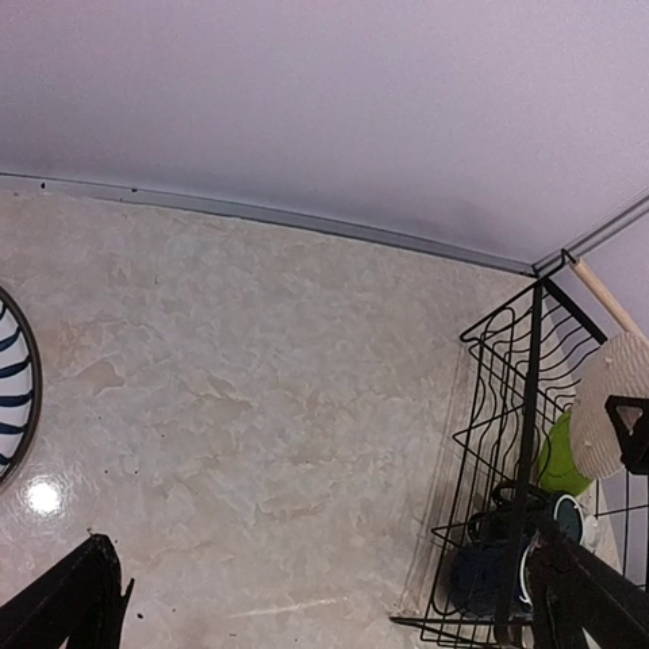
**Question:** how far in front of the tool tip is the rack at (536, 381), along the approach
(Unit: cm)
**Answer:** Approximately 30.2 centimeters.

**Question:** Which way, and how far, should the hand shift sideways to be centered on the rack? (Unit: cm)
**Answer:** Something like 21.6 centimeters to the right.

